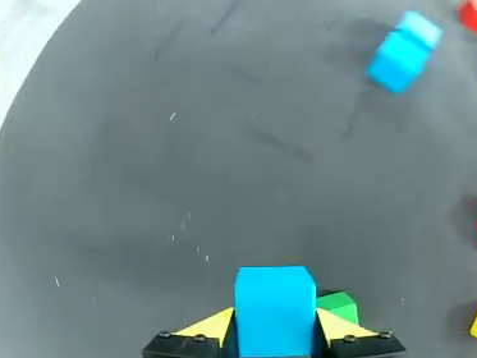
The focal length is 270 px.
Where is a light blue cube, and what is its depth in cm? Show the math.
Location: (275, 310)
Edge pixels: (235, 311), (315, 311)
Span in pixels = 315 - 235 = 80 px
Real span ~ 3.1 cm
Depth = focal length * real span / span in pixels = 270 * 3.1 / 80 = 10.5 cm
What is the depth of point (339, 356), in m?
0.073
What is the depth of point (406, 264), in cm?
17.3
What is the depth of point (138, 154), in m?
0.176
